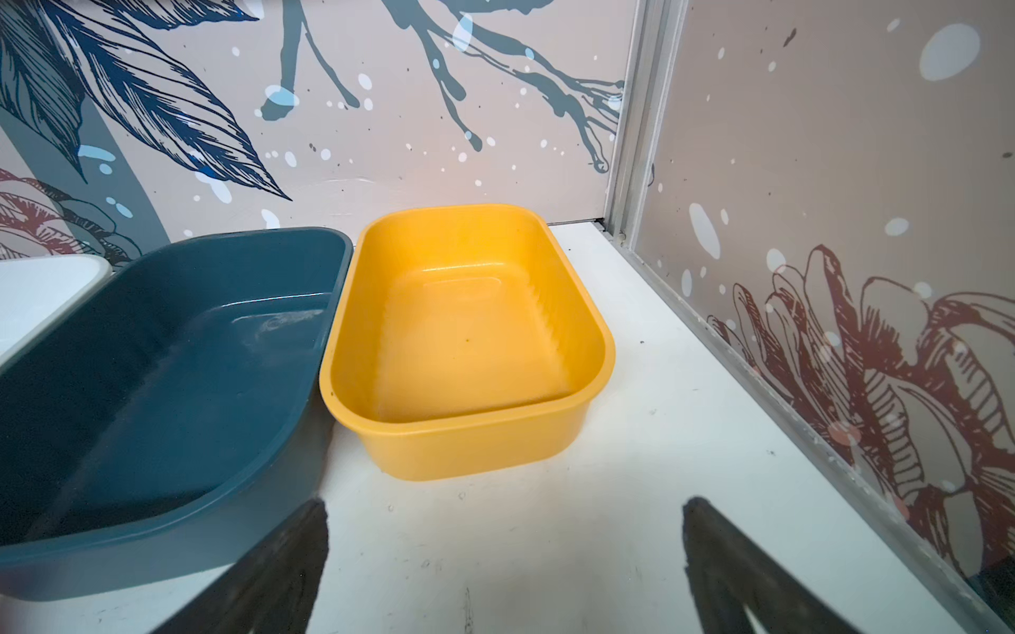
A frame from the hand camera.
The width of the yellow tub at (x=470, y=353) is 16 cm.
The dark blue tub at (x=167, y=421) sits 23 cm from the camera.
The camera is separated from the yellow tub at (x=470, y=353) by 29 cm.
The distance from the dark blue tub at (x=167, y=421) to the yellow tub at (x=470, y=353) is 21 cm.
